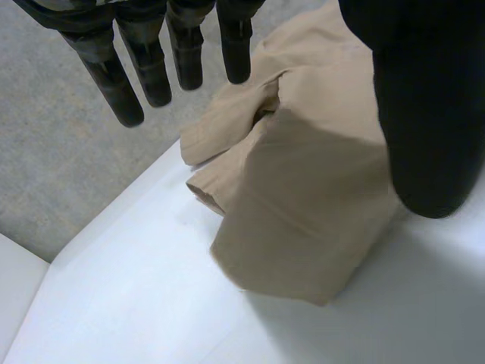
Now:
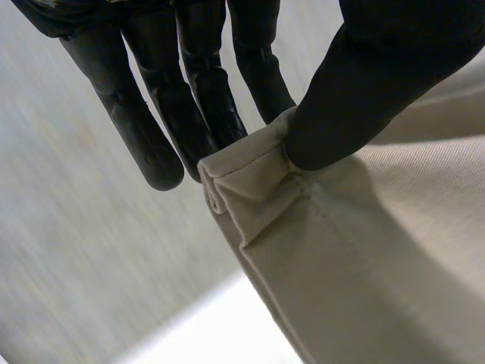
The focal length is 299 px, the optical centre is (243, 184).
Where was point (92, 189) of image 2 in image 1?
[13, 59]
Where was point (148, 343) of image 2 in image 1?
[115, 202]
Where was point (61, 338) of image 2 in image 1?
[35, 207]
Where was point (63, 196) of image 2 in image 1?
out of view
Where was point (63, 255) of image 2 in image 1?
[7, 131]
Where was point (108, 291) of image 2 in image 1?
[65, 162]
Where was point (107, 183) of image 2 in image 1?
[27, 50]
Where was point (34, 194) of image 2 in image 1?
out of view
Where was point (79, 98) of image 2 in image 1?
out of view
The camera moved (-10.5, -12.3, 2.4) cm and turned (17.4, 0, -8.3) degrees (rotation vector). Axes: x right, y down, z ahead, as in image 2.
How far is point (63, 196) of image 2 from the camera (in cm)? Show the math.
Match in image 1: out of view, so can't triangulate
Depth by eye: about 54.3 cm
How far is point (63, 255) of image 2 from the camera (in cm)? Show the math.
Match in image 1: (7, 131)
Lens distortion: small
With the camera's turn undone = (7, 131) rotated by (-17.4, 0, 8.3) degrees = (16, 189)
Shift in y = 189 - 255 = -66 px
Pixels from centre = 189 - 184 = 5 px
Depth = (focal length * move down - pixels from centre * move ahead) / shift = (299 * (-12.3) - 5 * 2.4) / (-66) = (-3677.7 - 12) / (-66) = -3689.7 / (-66) = 55.9 cm
